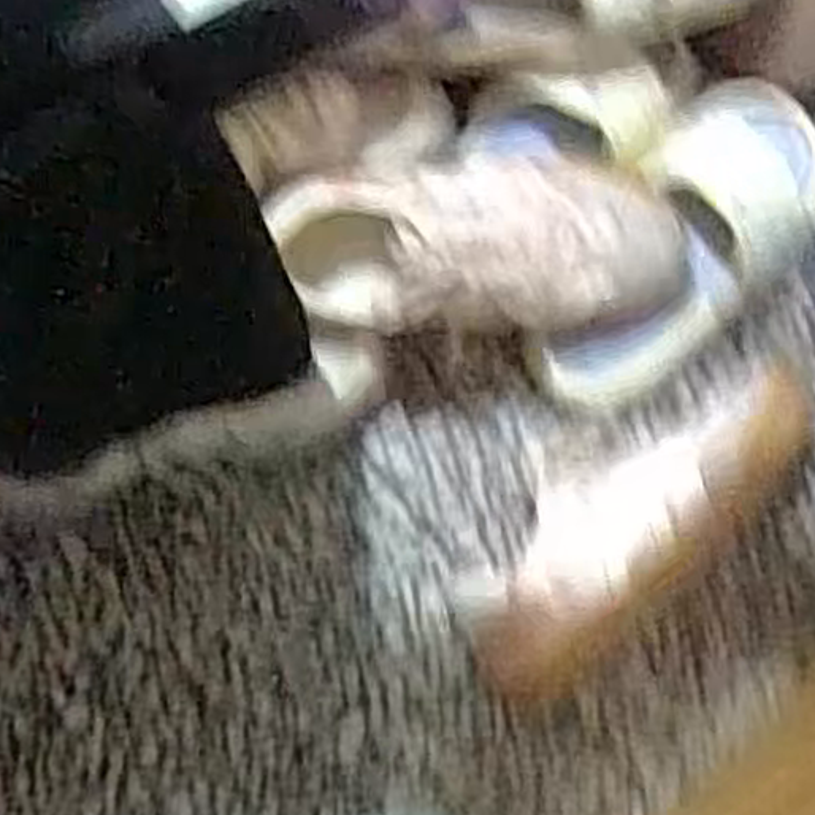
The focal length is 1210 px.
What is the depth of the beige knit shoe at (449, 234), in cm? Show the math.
Edges: (277, 244), (685, 239)
Real size parallel to the image plane ≈ 23.4 cm
Size in pixels = √((685 - 277)² + (244 - 239)²) = 408 px
Depth = focal length · real size / size in pixels = 1210 · 23.4 / 408 = 69.4 cm
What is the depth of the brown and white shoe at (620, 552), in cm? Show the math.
Edges: (476, 660), (806, 384)
Real size parallel to the image plane ≈ 24.6 cm
Size in pixels = √((806 - 476)² + (660 - 384)²) = 430 px
Depth = focal length · real size / size in pixels = 1210 · 24.6 / 430 = 69.2 cm
